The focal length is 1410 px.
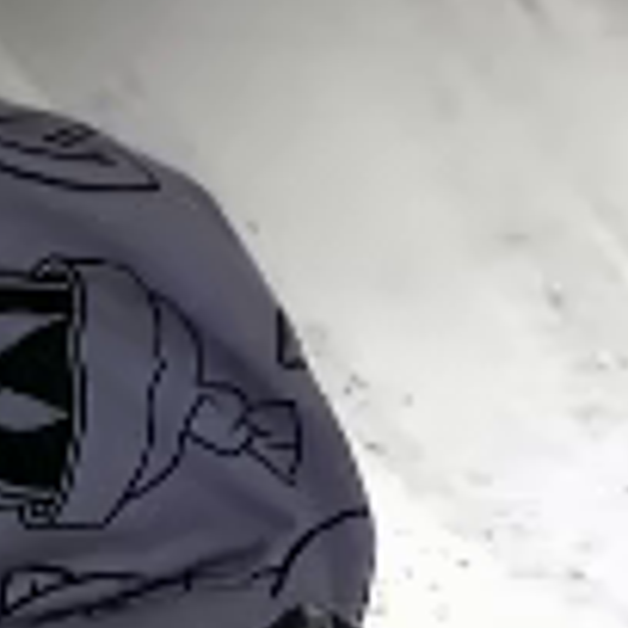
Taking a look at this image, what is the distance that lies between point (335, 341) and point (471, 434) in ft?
0.171

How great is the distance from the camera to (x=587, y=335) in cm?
42.0

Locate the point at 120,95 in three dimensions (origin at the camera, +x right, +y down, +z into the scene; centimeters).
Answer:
(-6.5, -7.2, 48.3)

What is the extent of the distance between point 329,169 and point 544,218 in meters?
0.070

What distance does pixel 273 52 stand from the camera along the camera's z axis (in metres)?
0.468

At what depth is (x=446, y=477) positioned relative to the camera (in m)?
0.420

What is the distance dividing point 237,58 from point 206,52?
0.011 metres

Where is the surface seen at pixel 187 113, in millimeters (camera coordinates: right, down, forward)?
(-41, -65, 473)

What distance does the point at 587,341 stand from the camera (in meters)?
0.420

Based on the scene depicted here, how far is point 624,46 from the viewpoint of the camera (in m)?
0.437

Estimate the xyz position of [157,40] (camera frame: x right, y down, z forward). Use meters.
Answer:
(-0.052, -0.090, 0.483)

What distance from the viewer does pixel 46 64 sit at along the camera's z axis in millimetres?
493

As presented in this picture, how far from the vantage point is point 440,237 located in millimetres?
439

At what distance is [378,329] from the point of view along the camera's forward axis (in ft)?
1.436

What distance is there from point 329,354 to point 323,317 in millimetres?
12

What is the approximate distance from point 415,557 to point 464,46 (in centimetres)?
15.8

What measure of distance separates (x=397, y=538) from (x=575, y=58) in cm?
15.4

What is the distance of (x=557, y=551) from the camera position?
40.7 centimetres
